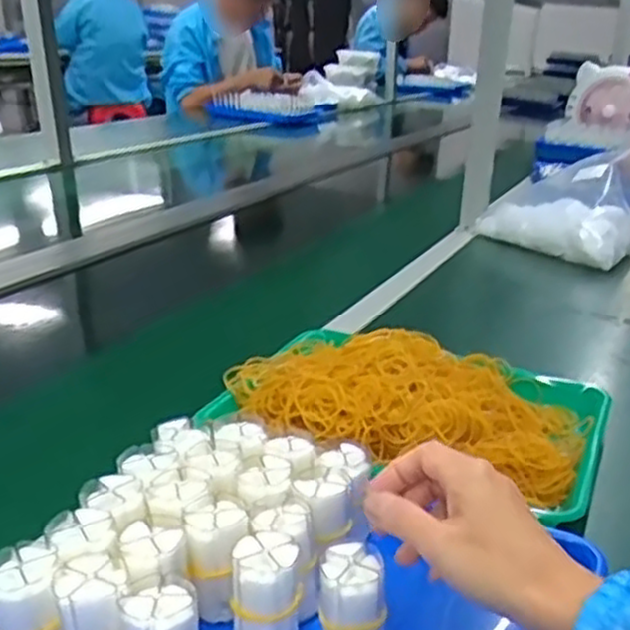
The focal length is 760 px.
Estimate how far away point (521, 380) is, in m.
0.658
